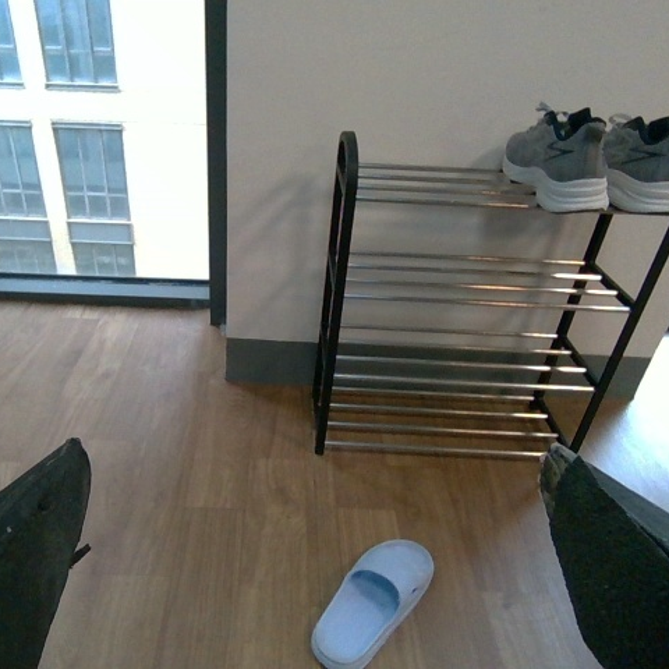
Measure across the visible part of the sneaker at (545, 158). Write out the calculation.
True size ≈ 11.9 cm
Edges: (503, 160), (602, 156)
Size in pixels = sqrt((602 - 503)^2 + (160 - 156)^2) = 99 px
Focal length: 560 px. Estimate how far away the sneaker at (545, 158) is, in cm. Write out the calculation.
Distance from the camera = focal length * true size / size in pixels = 560 * 11.9 / 99 = 67.3 cm
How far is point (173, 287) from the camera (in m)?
1.42
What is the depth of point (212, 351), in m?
1.20
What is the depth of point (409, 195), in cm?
88.7
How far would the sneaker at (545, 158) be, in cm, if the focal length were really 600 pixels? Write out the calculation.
Distance from the camera = focal length * true size / size in pixels = 600 * 11.9 / 99 = 72.1 cm
